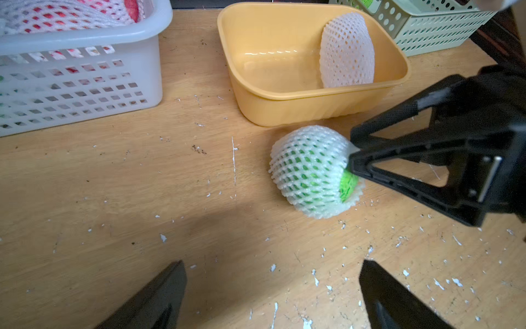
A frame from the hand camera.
**Question:** For reaching the yellow tub at pixel (271,34), does the white basket at pixel (53,91) go up or down in the picture?
[A] up
[B] down
**Answer:** A

**Question:** which side of the image does the white basket at pixel (53,91) need to move toward to line up with the gripper?
[A] right
[B] left
**Answer:** A

**Question:** Is the yellow tub at pixel (271,34) a place that the white basket at pixel (53,91) reaches by moving closer to the camera or farther from the camera?
[A] closer
[B] farther
**Answer:** B

**Question:** Which is it in the photo: is the yellow tub at pixel (271,34) to the left or to the right of the white basket at pixel (53,91)?
[A] left
[B] right
**Answer:** B

